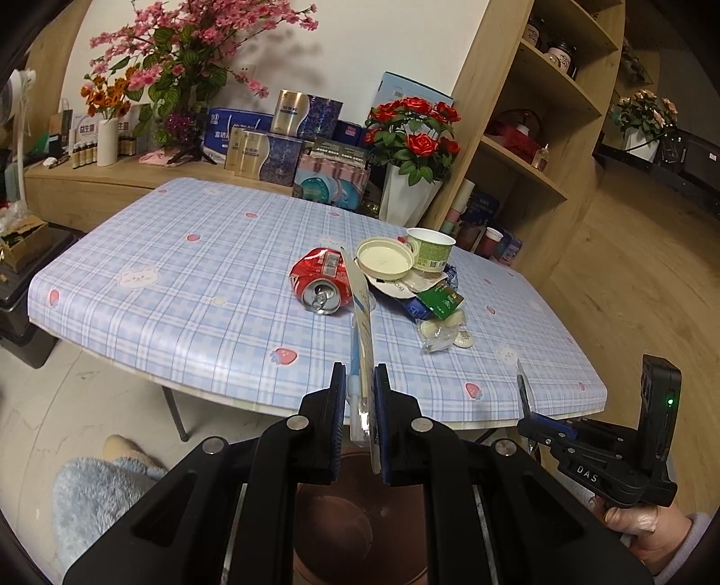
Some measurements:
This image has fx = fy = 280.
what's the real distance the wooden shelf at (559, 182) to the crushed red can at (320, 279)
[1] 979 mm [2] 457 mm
[1]
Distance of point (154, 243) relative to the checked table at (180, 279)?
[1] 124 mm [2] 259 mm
[1]
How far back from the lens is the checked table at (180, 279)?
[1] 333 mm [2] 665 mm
[1]
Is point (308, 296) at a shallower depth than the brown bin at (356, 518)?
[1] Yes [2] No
[1]
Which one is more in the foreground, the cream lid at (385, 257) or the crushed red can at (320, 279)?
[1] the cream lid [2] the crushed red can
[2]
